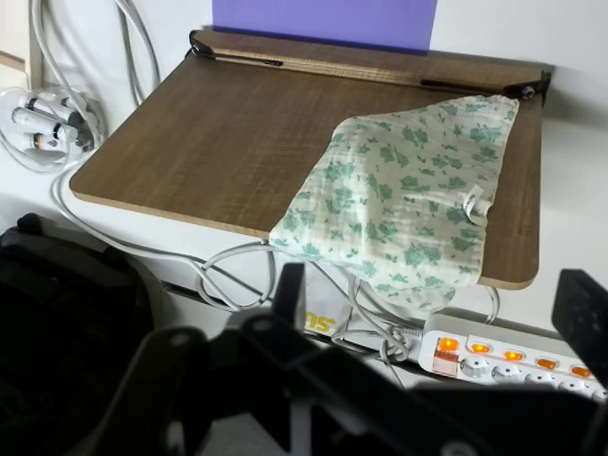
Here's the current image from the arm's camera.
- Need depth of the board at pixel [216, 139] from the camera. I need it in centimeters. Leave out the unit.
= 45.0
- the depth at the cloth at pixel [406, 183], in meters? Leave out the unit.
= 0.371
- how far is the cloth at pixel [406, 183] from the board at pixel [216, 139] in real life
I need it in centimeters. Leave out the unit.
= 18.9
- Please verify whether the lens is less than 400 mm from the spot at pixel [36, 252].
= no
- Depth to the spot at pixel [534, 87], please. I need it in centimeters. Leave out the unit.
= 44.5
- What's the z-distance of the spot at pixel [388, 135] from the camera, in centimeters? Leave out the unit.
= 39.2
